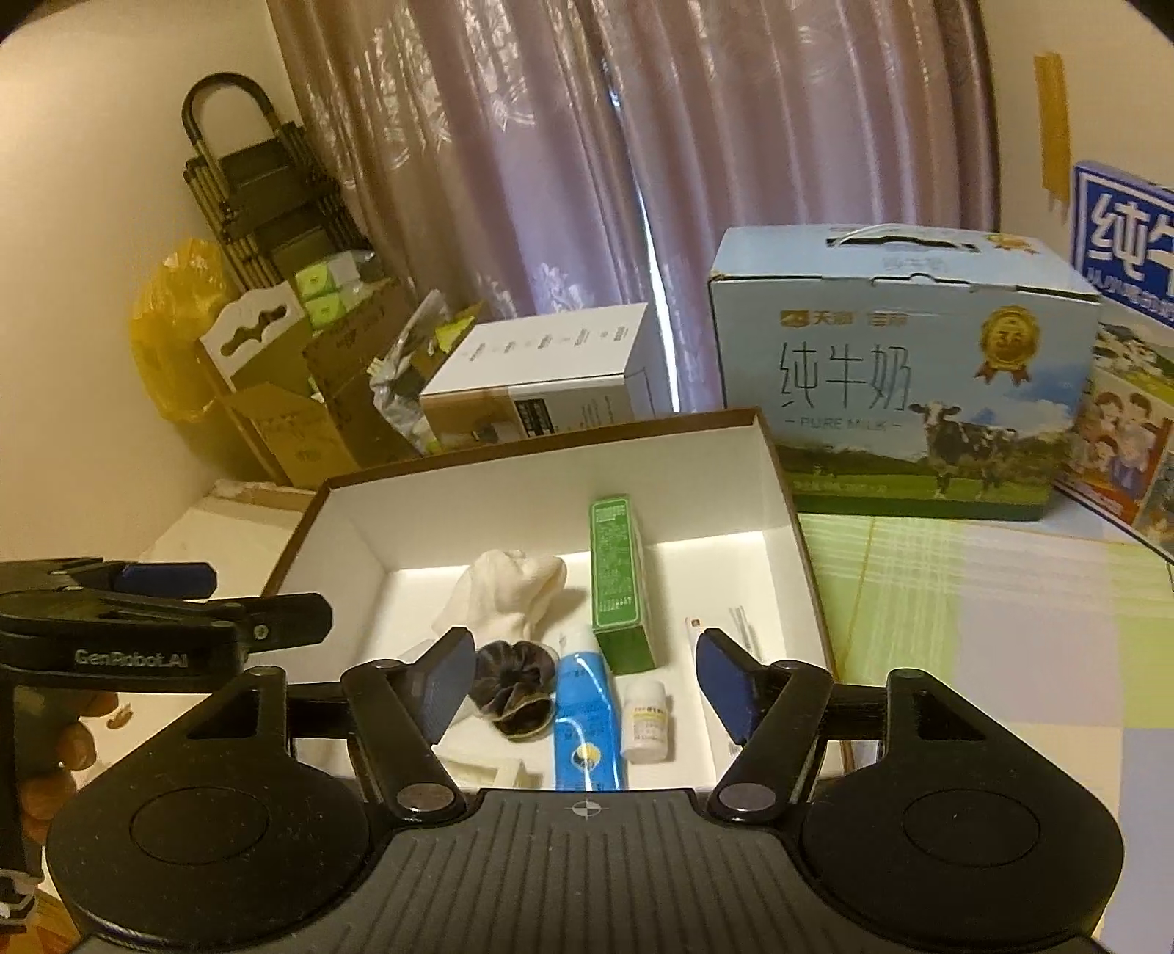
width (the small white bottle):
28 mm
distance between the checked cloth @ (991, 624) and the blue tube @ (584, 723):
288 mm
